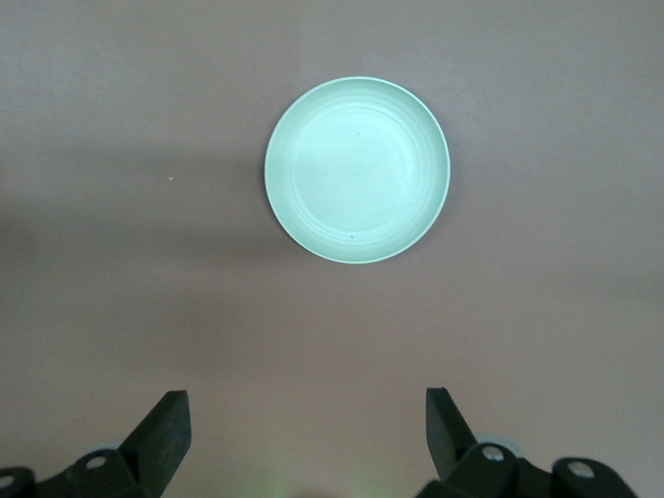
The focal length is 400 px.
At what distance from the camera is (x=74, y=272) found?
55.4cm

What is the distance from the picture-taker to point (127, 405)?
61.6 centimetres

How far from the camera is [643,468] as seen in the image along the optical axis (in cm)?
63.7

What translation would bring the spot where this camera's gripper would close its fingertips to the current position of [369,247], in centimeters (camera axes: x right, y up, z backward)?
(5.7, 6.4, -36.4)

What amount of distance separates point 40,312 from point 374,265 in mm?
482

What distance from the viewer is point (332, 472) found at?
64.9 cm

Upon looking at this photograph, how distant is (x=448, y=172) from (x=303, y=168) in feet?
0.588

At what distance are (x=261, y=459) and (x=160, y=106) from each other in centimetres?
54.5

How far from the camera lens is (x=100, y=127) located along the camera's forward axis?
0.498m

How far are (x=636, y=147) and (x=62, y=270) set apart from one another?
2.539 ft

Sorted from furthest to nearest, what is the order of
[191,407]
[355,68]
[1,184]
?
[191,407] → [1,184] → [355,68]

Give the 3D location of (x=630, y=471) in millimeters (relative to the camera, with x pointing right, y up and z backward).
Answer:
(474, -355, -640)

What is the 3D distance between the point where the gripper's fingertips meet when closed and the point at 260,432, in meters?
0.527

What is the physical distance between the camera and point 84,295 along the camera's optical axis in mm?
564

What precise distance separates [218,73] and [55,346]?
46.0 centimetres

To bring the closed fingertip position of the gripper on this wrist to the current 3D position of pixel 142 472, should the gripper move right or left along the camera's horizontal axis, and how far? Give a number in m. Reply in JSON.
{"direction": "left", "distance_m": 0.044}

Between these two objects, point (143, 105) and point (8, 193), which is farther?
point (8, 193)

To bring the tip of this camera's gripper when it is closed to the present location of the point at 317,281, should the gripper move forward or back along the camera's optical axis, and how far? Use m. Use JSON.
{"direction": "forward", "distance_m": 0.390}

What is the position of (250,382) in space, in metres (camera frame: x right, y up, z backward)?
(-0.126, -0.198, -0.602)

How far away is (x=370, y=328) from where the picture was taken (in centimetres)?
57.4

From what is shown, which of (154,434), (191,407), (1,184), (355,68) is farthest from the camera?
(191,407)

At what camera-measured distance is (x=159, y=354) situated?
1.935 ft

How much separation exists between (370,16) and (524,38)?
0.181 meters

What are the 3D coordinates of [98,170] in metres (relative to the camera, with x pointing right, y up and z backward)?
(-0.305, 0.103, -0.514)

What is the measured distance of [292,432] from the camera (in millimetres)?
627

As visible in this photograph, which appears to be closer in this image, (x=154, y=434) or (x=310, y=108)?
(x=154, y=434)
